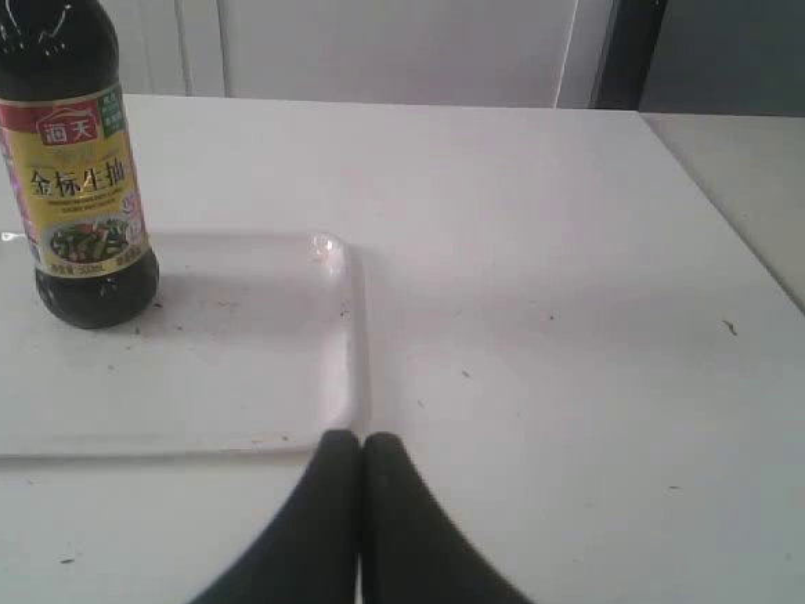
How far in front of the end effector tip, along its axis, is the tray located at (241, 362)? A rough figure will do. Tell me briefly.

24 cm more.

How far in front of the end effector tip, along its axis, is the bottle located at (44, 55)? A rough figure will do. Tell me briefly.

22 cm more.

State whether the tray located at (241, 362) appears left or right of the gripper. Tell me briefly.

From what I can see, left.

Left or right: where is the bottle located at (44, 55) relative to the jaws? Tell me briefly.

Left!

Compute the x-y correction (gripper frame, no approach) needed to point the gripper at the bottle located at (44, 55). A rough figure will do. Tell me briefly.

Move 14 cm to the left and 7 cm up.

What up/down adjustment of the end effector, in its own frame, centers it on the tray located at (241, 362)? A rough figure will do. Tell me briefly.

Go 9 cm down.

